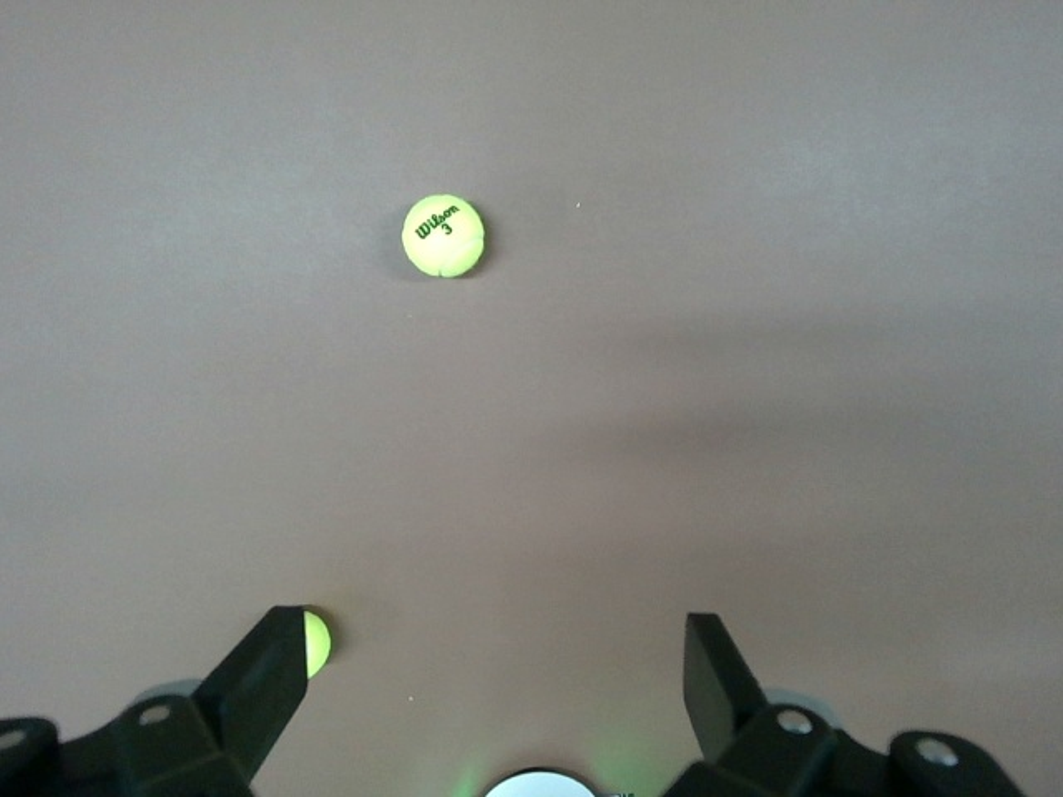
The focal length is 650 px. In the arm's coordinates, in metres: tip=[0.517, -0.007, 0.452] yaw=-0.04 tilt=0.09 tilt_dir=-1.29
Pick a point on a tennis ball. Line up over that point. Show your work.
Tennis ball: at (444, 228)
Spot straight below the gripper: (512, 388)
Offset right in the picture ≈ -0.052 m
Offset up in the picture ≈ 0.142 m
Picture right, in the arm's axes = (cos(yaw), sin(yaw)) = (cos(-0.04), sin(-0.04)) = (0.999, -0.040)
Picture up, in the arm's axes = (-sin(yaw), cos(yaw)) = (0.040, 0.999)
Move = offset right * picture right + offset up * picture up = -0.052 * (0.999, -0.040) + 0.142 * (0.040, 0.999) = (-0.046, 0.144) m
Goal = tip + move = (0.517, -0.007) + (-0.046, 0.144) = (0.471, 0.137) m
Length of the move = sqrt((-0.046)^2 + 0.144^2) = 0.151 m
Lined up before moving (within 0.02 m)? 0.151 >= 0.02, so no
